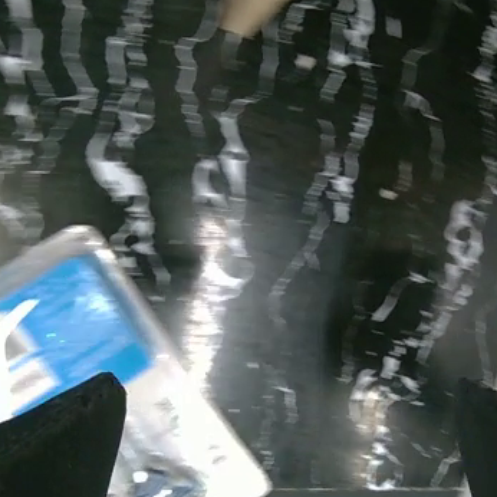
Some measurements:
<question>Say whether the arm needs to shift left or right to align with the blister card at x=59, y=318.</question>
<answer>left</answer>
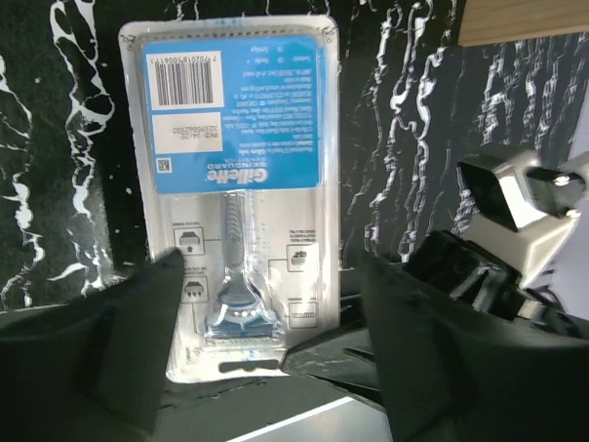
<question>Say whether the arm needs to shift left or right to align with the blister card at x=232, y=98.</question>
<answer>left</answer>
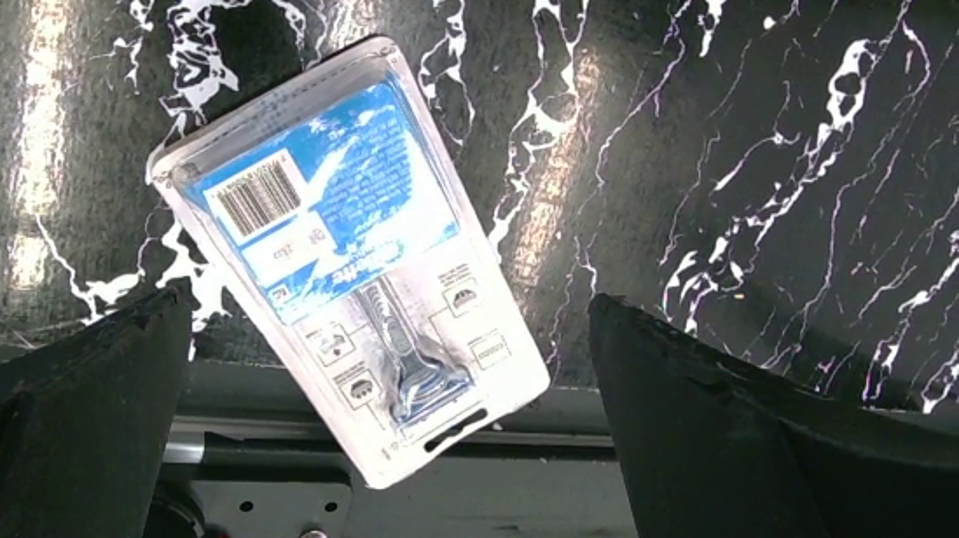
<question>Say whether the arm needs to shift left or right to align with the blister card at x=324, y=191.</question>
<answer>left</answer>
